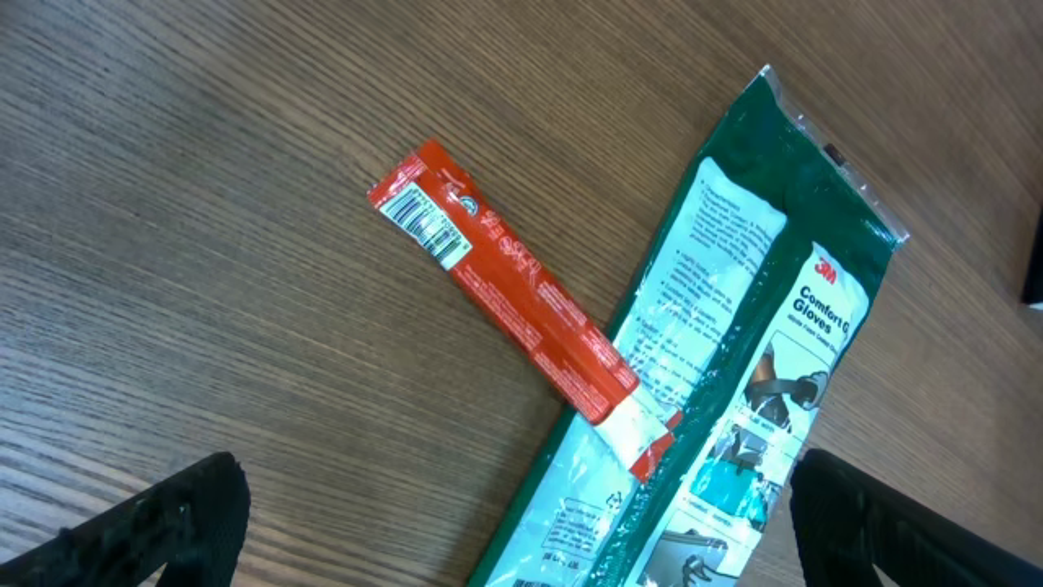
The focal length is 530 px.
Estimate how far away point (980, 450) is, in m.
0.343
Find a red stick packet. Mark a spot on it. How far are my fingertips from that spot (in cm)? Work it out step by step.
Where the fingertips would meet: at (518, 481), depth ≈ 9.5 cm
Red stick packet: at (426, 196), depth ≈ 19.3 cm
Ahead = object depth - fingertip depth = 19.3 - 9.5 = 9.8 cm
Right of the fingertips ≈ -3.5 cm
Down from the fingertips ≈ -6.9 cm
Straight-line distance = √(ahead² + right² + down²) = √(9.8² + (-3.5)² + (-6.9)²) = 12.5 cm
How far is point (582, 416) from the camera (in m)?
0.216
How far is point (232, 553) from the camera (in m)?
0.079
